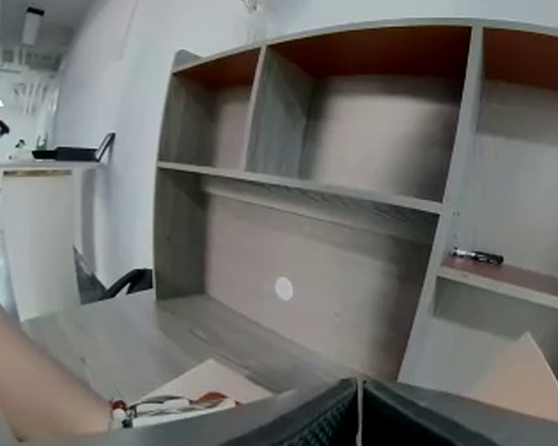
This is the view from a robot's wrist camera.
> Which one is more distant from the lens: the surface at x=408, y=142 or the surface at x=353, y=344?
The more distant is the surface at x=353, y=344.
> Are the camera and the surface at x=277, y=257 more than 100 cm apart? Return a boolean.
false
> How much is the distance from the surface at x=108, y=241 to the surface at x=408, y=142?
Looks like 154.1 cm.
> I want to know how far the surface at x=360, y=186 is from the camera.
I'd estimate 44.8 cm.
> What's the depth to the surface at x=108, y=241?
Maybe 142.0 cm.
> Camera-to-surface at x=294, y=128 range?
I'd estimate 50.4 cm.
